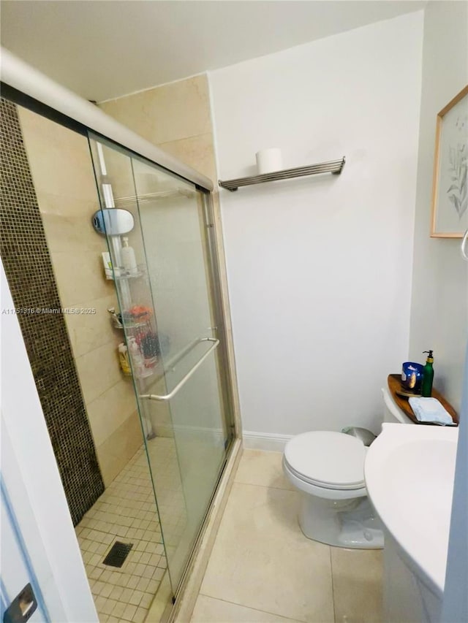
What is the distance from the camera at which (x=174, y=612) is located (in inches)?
41.2

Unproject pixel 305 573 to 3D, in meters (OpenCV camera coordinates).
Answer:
(0.32, 1.19, 1.19)

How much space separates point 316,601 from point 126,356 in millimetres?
1558

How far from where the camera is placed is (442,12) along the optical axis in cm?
105

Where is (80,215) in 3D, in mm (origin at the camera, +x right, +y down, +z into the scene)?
(-906, -564, 1542)

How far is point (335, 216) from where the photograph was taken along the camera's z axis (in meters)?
1.45

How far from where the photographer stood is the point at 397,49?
122cm

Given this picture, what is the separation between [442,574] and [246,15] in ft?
6.22

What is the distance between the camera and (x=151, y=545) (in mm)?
1339

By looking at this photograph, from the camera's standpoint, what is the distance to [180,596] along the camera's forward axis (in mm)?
1091

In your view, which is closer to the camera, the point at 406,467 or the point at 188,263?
the point at 406,467

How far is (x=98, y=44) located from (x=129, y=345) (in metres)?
1.39

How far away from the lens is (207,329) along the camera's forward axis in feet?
5.34

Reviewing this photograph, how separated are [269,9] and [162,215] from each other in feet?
3.13

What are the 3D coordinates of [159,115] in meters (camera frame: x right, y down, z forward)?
(-0.44, -1.16, 1.54)

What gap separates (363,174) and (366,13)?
65cm

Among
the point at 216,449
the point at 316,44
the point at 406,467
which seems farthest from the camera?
the point at 216,449

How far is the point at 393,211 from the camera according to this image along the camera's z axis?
1377 mm

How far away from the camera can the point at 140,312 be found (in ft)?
3.34

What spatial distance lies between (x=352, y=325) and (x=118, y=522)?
175cm

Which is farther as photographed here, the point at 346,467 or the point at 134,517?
the point at 134,517

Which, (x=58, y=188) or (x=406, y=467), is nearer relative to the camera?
(x=406, y=467)

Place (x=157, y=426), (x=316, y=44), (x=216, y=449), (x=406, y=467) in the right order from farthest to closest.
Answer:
(x=216, y=449) → (x=316, y=44) → (x=157, y=426) → (x=406, y=467)
